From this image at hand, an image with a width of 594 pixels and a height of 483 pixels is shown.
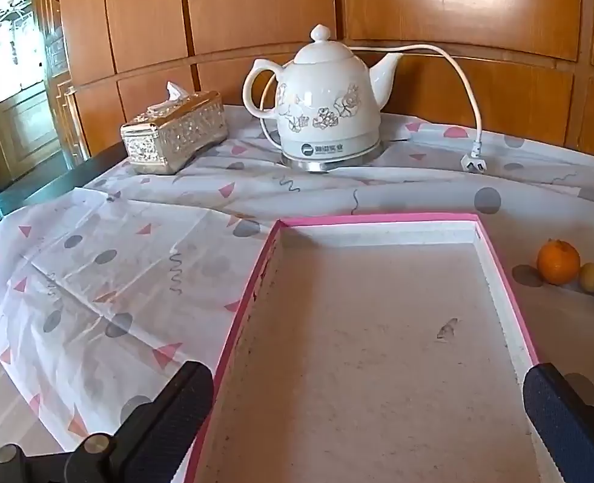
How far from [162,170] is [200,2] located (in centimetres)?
39.0

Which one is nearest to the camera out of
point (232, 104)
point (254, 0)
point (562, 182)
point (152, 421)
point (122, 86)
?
point (152, 421)

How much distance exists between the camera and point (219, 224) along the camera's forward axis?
41.7 centimetres

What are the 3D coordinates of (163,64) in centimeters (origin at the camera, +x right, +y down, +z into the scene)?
(-34.9, -43.1, 81.0)

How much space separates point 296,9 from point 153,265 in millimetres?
489

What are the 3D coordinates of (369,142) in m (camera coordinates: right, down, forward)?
(0.097, -0.138, 0.501)

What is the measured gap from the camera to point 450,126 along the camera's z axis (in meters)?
0.50

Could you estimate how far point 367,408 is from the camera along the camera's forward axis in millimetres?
203

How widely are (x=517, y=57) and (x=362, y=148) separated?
0.880ft

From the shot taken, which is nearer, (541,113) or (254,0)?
(541,113)

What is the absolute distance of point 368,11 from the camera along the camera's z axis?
0.50m

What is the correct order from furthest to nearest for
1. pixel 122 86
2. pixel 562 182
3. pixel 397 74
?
pixel 122 86 > pixel 397 74 > pixel 562 182

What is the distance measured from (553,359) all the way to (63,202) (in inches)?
29.21

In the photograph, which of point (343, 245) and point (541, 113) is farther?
point (541, 113)

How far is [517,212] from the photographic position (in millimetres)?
348

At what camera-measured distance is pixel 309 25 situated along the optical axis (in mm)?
573

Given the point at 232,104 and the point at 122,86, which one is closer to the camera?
the point at 232,104

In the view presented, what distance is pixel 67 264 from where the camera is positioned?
0.41 m

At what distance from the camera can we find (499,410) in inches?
7.09

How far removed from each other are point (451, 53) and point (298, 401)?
0.51 meters

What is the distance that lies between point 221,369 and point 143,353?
96mm

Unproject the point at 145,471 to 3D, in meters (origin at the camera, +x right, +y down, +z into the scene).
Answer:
(-0.038, 0.051, 0.069)

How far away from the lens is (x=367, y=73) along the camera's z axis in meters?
0.47
